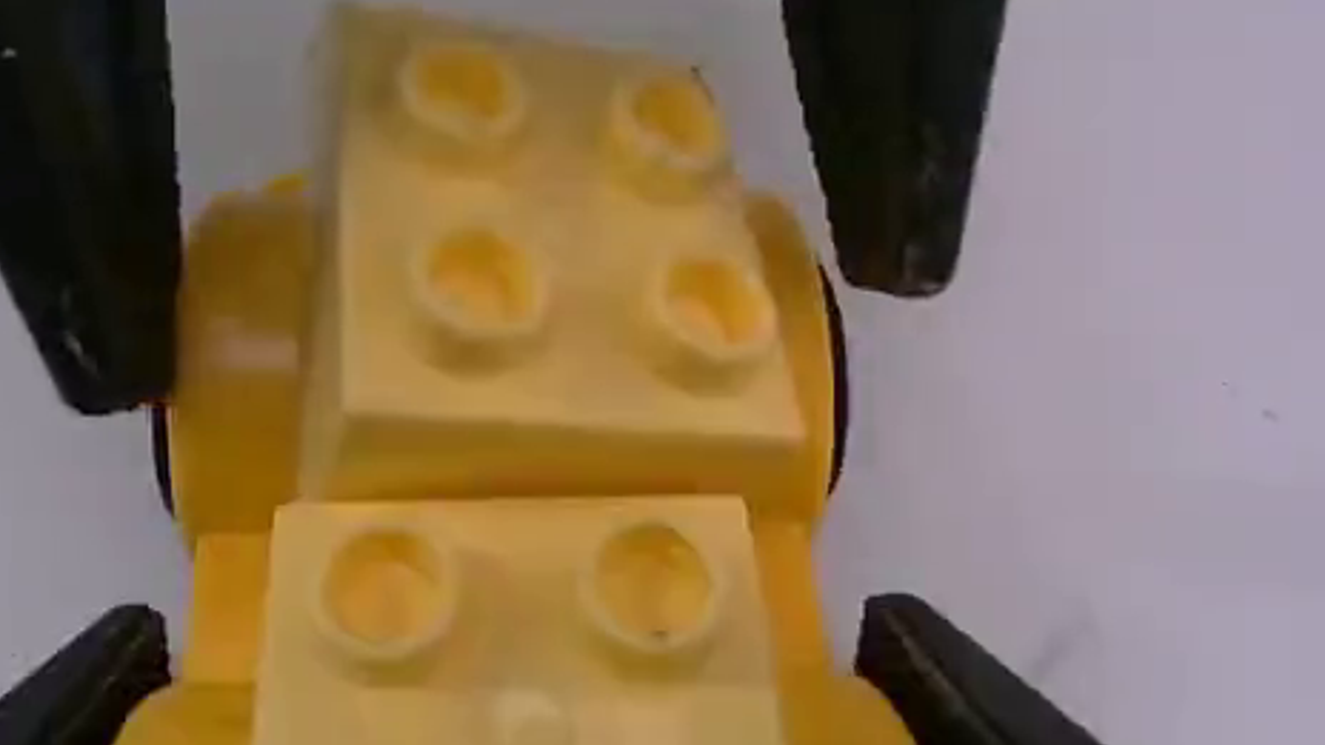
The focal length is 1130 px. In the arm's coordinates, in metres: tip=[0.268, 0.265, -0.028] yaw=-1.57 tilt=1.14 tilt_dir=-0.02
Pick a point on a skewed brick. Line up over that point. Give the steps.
Skewed brick: pixel (543, 246)
Going straight down, the gripper lands at: (525, 666)
Offset right in the picture ~ 0.000 m
Offset up in the picture ~ 0.017 m
Picture right, in the arm's axes = (cos(yaw), sin(yaw)) = (cos(-1.57), sin(-1.57)) = (0.001, -1.000)
Picture up, in the arm's axes = (-sin(yaw), cos(yaw)) = (1.000, 0.001)
Move = offset right * picture right + offset up * picture up = 0.000 * (0.001, -1.000) + 0.017 * (1.000, 0.001) = (0.017, 0.000) m
Goal = tip + move = (0.268, 0.265) + (0.017, 0.000) = (0.285, 0.265) m
Length of the move = sqrt(0.017**2 + 0.000**2) = 0.017 m
Lined up already (within 0.02 m)? 0.017 < 0.02, so yes
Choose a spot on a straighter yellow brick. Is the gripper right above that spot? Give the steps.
Straighter yellow brick: pixel (521, 703)
Going straight down, the gripper lands at: (525, 666)
Offset right in the picture ~ -0.002 m
Offset up in the picture ~ -0.012 m
Picture right, in the arm's axes = (cos(yaw), sin(yaw)) = (cos(-1.57), sin(-1.57)) = (0.001, -1.000)
Picture up, in the arm's axes = (-sin(yaw), cos(yaw)) = (1.000, 0.001)
Move = offset right * picture right + offset up * picture up = -0.002 * (0.001, -1.000) + (-0.012) * (1.000, 0.001) = (-0.012, 0.002) m
Goal = tip + move = (0.268, 0.265) + (-0.012, 0.002) = (0.256, 0.267) m
Length of the move = sqrt((-0.012)**2 + 0.002**2) = 0.012 m
Lined up (within 0.02 m)? 0.012 < 0.02, so yes
